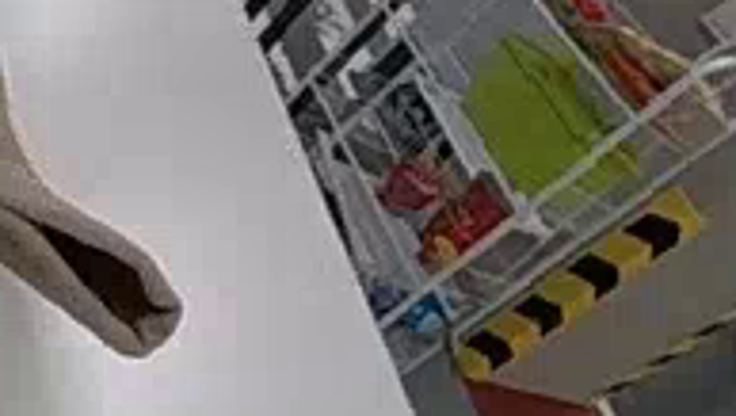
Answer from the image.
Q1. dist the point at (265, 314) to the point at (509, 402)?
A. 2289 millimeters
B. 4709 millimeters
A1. A

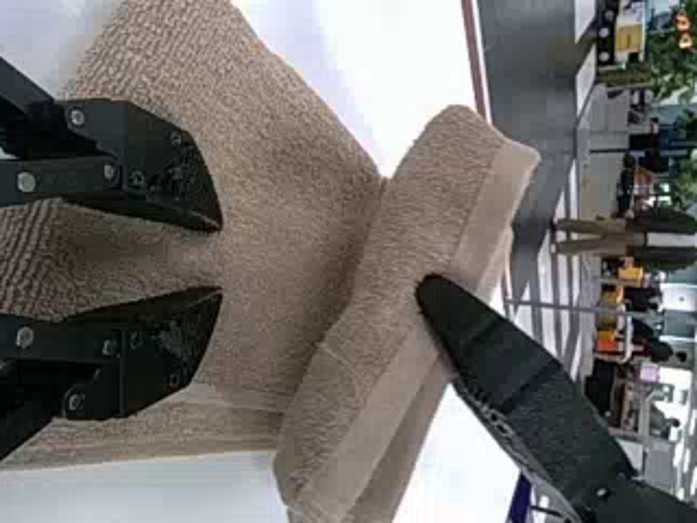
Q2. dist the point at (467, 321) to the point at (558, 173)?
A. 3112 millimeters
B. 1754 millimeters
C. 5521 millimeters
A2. C

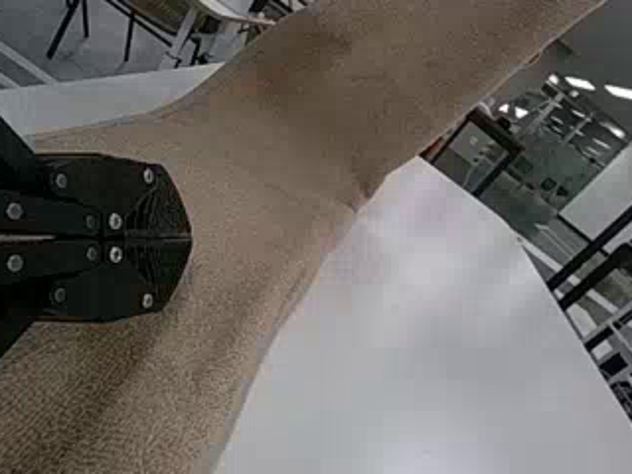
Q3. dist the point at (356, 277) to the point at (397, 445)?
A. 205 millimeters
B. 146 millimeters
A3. B

